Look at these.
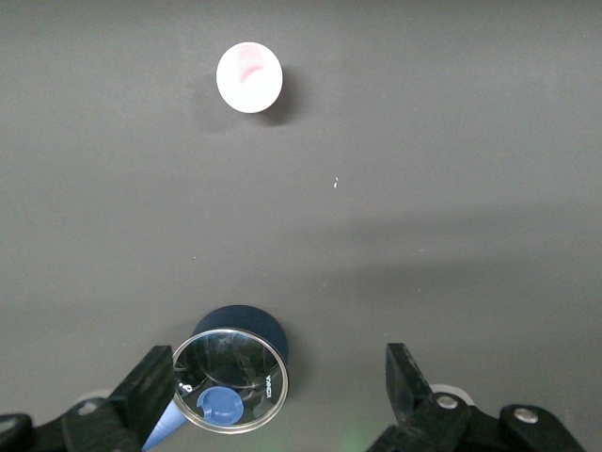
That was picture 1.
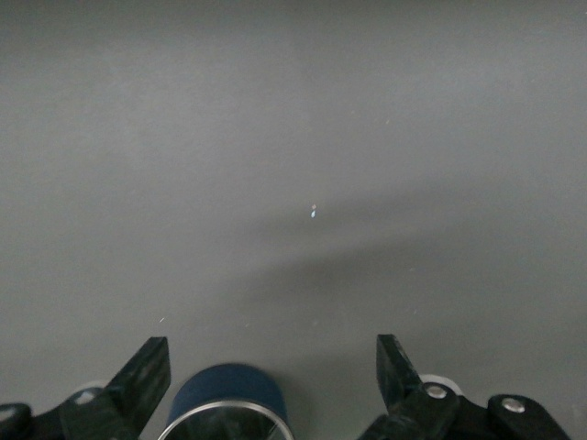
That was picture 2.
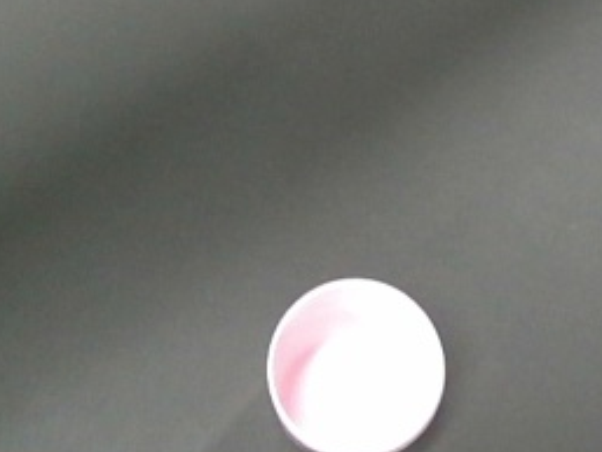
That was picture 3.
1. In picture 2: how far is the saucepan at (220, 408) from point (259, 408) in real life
approx. 4.5 cm
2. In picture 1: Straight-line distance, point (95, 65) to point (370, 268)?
approx. 48.2 cm
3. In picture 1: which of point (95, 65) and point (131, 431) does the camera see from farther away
point (95, 65)
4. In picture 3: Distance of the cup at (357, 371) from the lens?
approx. 46.5 cm
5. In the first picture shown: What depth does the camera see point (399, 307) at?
approx. 57.4 cm
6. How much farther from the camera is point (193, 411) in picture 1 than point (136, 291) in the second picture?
6.8 cm
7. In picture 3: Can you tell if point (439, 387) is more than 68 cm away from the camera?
no
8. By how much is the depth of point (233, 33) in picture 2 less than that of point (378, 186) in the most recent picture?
10.5 cm
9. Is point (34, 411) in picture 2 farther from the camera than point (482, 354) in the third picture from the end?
no
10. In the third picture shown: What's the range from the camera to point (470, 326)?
approx. 48.6 cm
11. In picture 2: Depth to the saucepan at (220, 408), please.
approx. 41.4 cm
